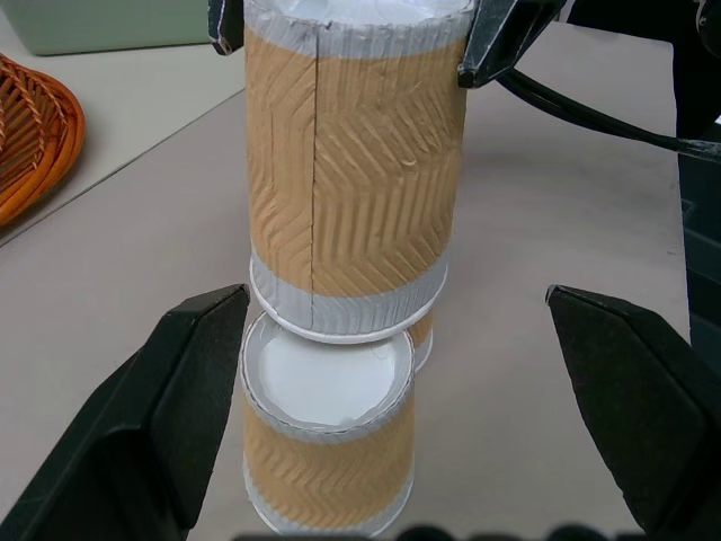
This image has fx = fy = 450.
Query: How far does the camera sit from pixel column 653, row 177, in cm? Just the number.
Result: 35.7
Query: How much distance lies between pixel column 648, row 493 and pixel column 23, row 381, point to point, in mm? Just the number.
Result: 245
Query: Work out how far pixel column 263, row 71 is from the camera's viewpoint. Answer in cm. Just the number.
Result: 9.1
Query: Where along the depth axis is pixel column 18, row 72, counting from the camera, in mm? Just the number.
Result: 323
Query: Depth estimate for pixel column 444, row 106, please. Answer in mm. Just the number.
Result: 94
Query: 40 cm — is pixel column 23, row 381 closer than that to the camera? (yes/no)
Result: Yes.
